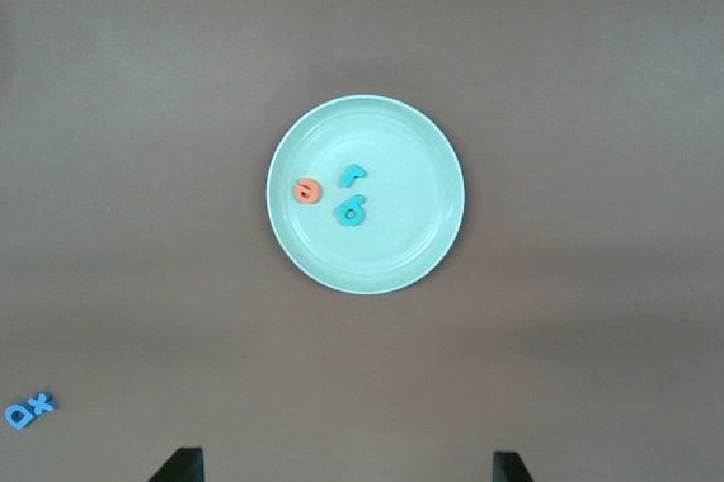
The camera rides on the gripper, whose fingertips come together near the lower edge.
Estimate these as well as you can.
To center on the blue plate @ (409, 206), the arm must translate right.
Ignoring sideways offset, the blue plate @ (409, 206) is ahead of the fingertips along the gripper's axis by 36.3cm.
In the gripper's frame, the blue plate @ (409, 206) sits relative to its pointing line, up or down, at 9.9cm up.
